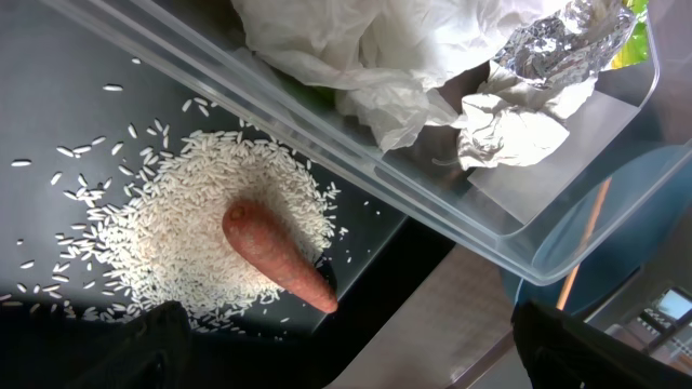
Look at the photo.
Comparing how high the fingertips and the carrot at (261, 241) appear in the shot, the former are lower.
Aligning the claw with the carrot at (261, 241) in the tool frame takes 0.045 metres left and 0.030 metres down.
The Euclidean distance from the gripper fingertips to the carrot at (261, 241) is 0.099 metres.
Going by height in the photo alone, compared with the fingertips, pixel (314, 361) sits lower.
